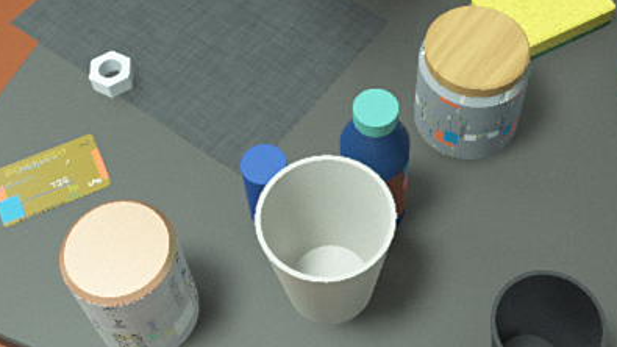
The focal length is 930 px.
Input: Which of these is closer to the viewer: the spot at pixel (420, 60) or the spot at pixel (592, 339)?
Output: the spot at pixel (592, 339)
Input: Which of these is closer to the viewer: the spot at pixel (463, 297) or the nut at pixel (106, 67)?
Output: the spot at pixel (463, 297)
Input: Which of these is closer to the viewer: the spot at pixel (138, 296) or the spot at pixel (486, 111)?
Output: the spot at pixel (138, 296)
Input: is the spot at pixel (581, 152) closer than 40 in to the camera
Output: yes
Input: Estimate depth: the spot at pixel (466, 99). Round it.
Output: 27 in
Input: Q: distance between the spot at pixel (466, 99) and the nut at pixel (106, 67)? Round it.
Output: 12 in
